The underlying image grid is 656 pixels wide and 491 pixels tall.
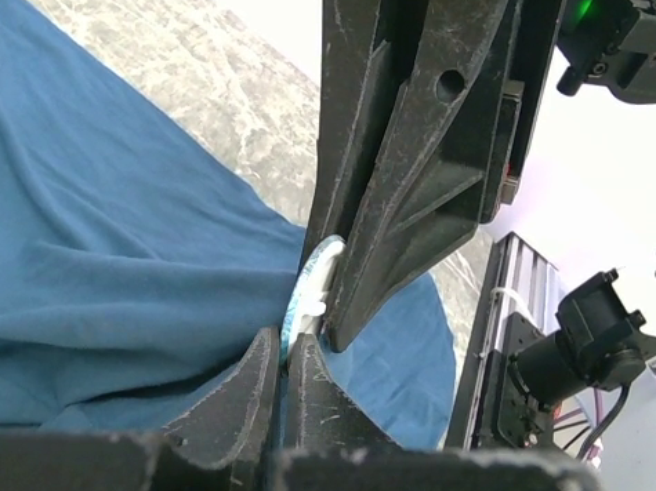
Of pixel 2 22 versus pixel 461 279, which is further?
pixel 461 279

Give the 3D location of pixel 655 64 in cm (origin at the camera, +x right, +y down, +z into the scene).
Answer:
(13.9, -7.7, 23.7)

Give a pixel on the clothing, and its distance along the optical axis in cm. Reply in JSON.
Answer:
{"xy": [54, 210], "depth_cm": 36.4}

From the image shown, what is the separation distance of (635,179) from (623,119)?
0.278 ft

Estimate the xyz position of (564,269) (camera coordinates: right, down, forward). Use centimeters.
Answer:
(35.2, 3.7, 81.2)

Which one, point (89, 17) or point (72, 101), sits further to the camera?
point (89, 17)

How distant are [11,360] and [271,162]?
0.338 m

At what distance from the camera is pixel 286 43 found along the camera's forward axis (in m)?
0.784

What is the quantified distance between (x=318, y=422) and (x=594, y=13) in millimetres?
229

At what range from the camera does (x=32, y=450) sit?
33 millimetres

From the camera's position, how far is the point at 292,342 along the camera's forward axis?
135mm

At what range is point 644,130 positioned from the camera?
0.686 meters

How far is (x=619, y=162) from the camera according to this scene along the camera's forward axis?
0.715 meters

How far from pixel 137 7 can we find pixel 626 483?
0.744 metres

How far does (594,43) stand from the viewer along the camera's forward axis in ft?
0.778

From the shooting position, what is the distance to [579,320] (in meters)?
0.497

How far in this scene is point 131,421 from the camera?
0.302 metres

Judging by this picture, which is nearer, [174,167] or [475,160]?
[475,160]
